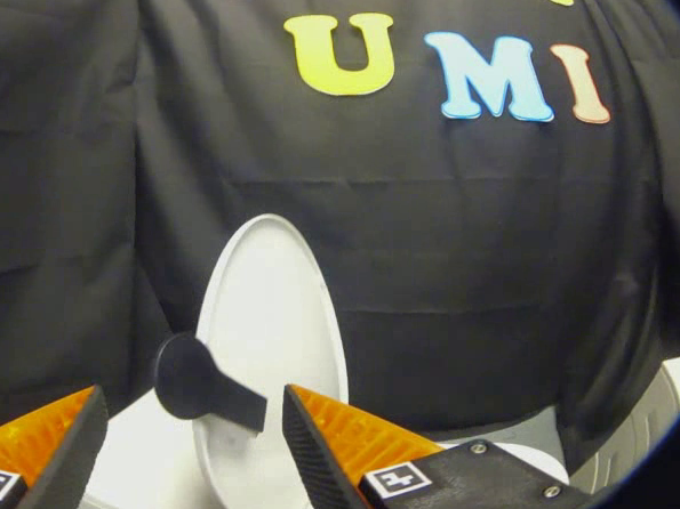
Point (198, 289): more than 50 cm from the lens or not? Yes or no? yes
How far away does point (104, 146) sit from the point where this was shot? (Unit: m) 0.857 m
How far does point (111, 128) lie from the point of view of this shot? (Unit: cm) 87.5 cm
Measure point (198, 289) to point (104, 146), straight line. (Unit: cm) 56.9 cm
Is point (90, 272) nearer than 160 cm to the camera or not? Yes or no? yes
